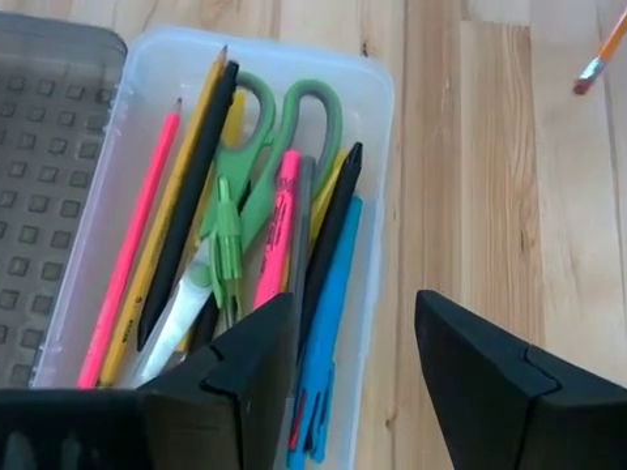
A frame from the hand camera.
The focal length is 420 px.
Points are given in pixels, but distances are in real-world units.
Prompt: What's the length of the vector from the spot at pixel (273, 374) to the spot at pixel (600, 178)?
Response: Roughly 240 mm.

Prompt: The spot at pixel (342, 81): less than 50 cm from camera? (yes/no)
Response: yes

